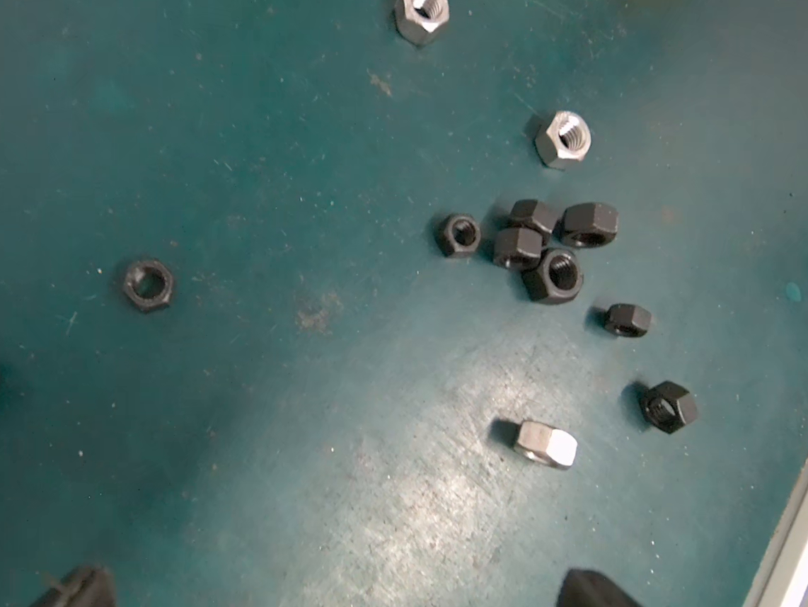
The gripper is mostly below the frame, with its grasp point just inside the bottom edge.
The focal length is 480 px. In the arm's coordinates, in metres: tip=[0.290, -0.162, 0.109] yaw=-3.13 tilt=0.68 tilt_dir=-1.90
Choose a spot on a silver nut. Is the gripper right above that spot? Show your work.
Silver nut: pixel (422, 6)
Going straight down, the gripper lands at: (274, 506)
Gap right in the image ≈ 0.071 m
Gap up in the image ≈ 0.220 m
Image right, in the arm's axes = (cos(yaw), sin(yaw)) = (cos(-3.13), sin(-3.13)) = (-1.000, -0.012)
Image up, in the arm's axes = (-sin(yaw), cos(yaw)) = (0.012, -1.000)
Move = gap right * image right + gap up * image up = 0.071 * (-1.000, -0.012) + 0.220 * (0.012, -1.000) = (-0.068, -0.221) m
Goal = tip + move = (0.290, -0.162) + (-0.068, -0.221) = (0.222, -0.383) m
Distance to move = sqrt((-0.068)^2 + (-0.221)^2) = 0.231 m
Lined up (within 0.02 m)? 0.231 >= 0.02, so no
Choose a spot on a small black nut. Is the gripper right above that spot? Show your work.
Small black nut: pixel (553, 280)
Going straight down, the gripper lands at: (274, 506)
Gap right in the image ≈ 0.136 m
Gap up in the image ≈ 0.093 m
Image right, in the arm's axes = (cos(yaw), sin(yaw)) = (cos(-3.13), sin(-3.13)) = (-1.000, -0.012)
Image up, in the arm's axes = (-sin(yaw), cos(yaw)) = (0.012, -1.000)
Move = gap right * image right + gap up * image up = 0.136 * (-1.000, -0.012) + 0.093 * (0.012, -1.000) = (-0.135, -0.095) m
Goal = tip + move = (0.290, -0.162) + (-0.135, -0.095) = (0.155, -0.257) m
Distance to move = sqrt((-0.135)^2 + (-0.095)^2) = 0.165 m
Lined up (within 0.02 m)? 0.165 >= 0.02, so no
